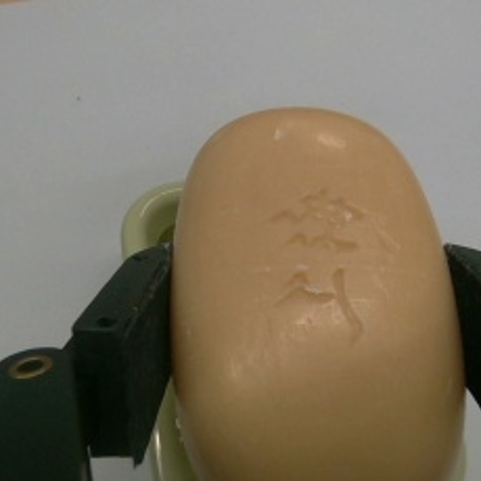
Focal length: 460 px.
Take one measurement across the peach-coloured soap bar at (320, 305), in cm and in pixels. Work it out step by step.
Actual size ≈ 5.1 cm
Edge pixels: (172, 305), (452, 305)
Size in pixels = 452 − 172 = 280 px
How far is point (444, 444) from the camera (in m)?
0.08
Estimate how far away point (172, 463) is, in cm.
11.8
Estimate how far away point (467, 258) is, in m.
0.09
